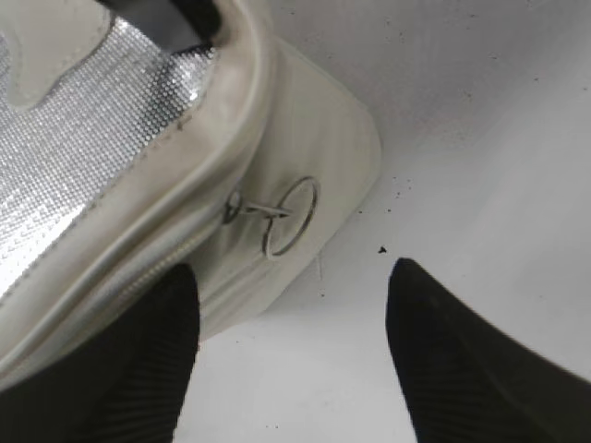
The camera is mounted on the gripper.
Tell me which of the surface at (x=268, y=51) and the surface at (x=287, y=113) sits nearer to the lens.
The surface at (x=268, y=51).
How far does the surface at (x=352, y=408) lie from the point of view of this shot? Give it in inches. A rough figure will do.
8 in.
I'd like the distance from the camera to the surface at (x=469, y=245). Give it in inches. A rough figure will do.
7 in.
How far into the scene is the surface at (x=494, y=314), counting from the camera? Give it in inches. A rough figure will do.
7 in.
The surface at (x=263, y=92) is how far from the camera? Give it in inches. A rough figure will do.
4 in.
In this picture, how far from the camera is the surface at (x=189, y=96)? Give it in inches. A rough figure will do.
5 in.
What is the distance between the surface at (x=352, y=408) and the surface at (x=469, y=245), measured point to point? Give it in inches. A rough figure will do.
3 in.
